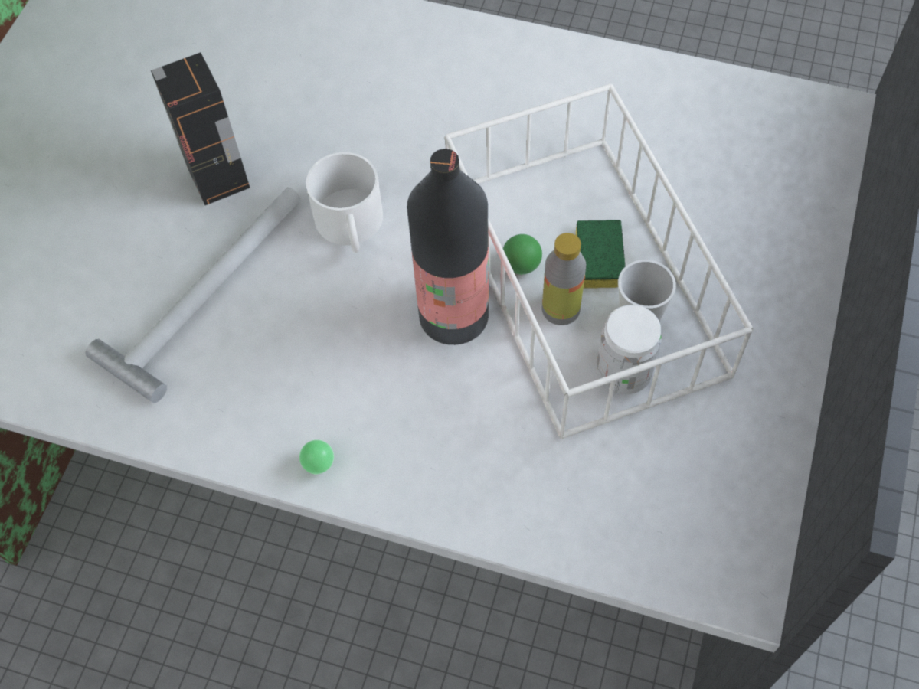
the mug @ column 341, row 191 range from camera ... 153 cm
depth of the box @ column 201, row 127 ... 141 cm
distance camera to the spot at pixel column 342, row 300 ... 145 cm
dist the mug @ column 341, row 191 to the box @ column 201, row 127 ... 21 cm
the jar @ column 629, row 347 depth value ... 129 cm
depth reading for the cup @ column 646, row 286 ... 141 cm
3D dist the cup @ column 646, row 286 to the jar @ column 629, row 347 ... 14 cm
